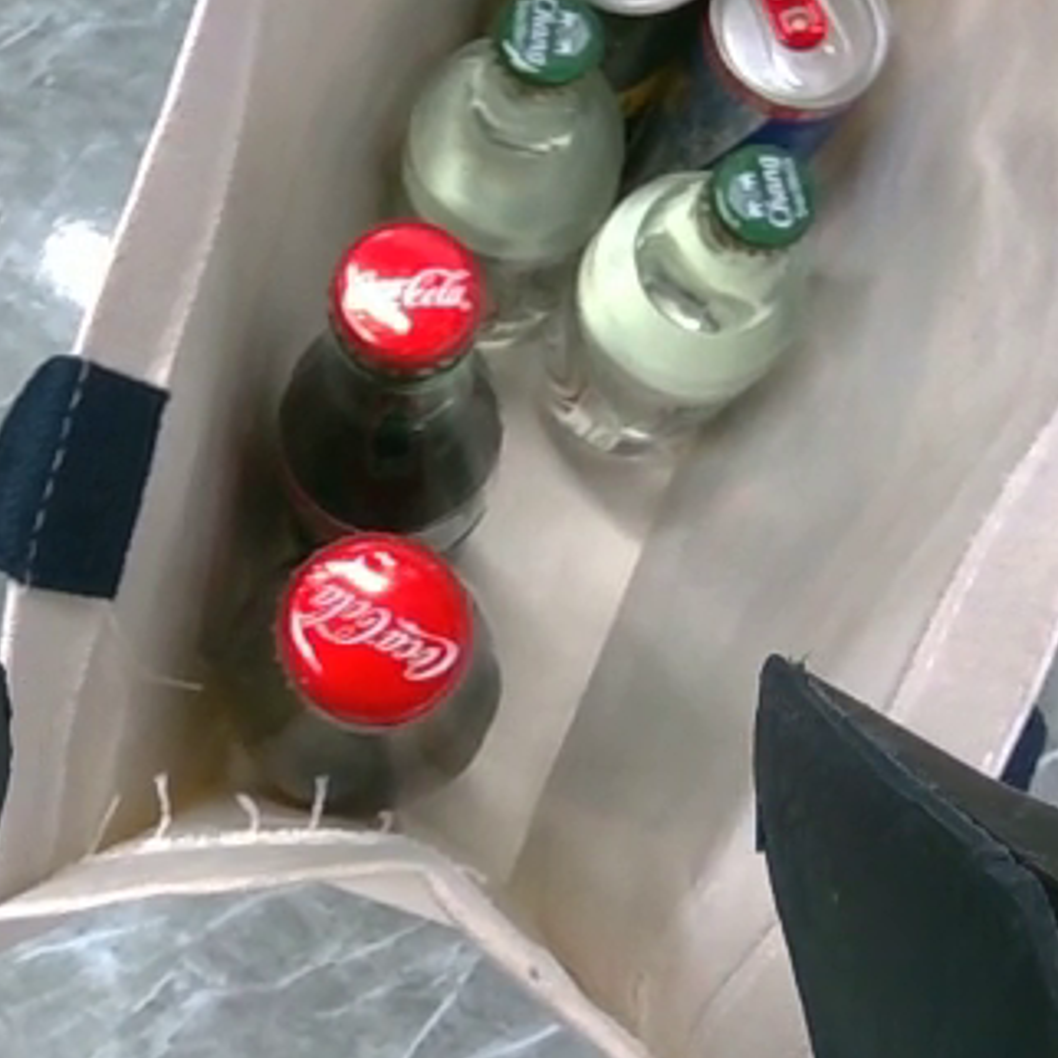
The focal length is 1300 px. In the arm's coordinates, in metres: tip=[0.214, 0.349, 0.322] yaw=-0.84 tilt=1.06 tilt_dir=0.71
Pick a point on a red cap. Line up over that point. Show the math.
Red cap: pixel (376, 619)
Going straight down, the gripper lands at: (374, 703)
Offset right in the image ≈ 0.000 m
Offset up in the image ≈ 0.012 m
Image right, in the arm's axes = (cos(yaw), sin(yaw)) = (cos(-0.84), sin(-0.84)) = (0.667, -0.745)
Image up, in the arm's axes = (-sin(yaw), cos(yaw)) = (0.745, 0.667)
Move = offset right × image right + offset up × image up = 0.000 × (0.667, -0.745) + 0.012 × (0.745, 0.667) = (0.009, 0.008) m
Goal = tip + move = (0.214, 0.349) + (0.009, 0.008) = (0.223, 0.357) m
Distance to move = √(0.009² + 0.008²) = 0.012 m
Lined up already (within 0.02 m)? 0.012 < 0.02, so yes
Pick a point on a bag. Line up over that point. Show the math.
Bag: pixel (888, 524)
Going straight down, the gripper lands at: (374, 703)
Offset right in the image ≈ 0.118 m
Offset up in the image ≈ 0.048 m
Image right, in the arm's axes = (cos(yaw), sin(yaw)) = (cos(-0.84), sin(-0.84)) = (0.667, -0.745)
Image up, in the arm's axes = (-sin(yaw), cos(yaw)) = (0.745, 0.667)
Move = offset right × image right + offset up × image up = 0.118 × (0.667, -0.745) + 0.048 × (0.745, 0.667) = (0.114, -0.056) m
Goal = tip + move = (0.214, 0.349) + (0.114, -0.056) = (0.328, 0.293) m
Distance to move = √(0.114² + (-0.056)²) = 0.127 m
Lined up already (within 0.02 m)? 0.127 ≥ 0.02, so no
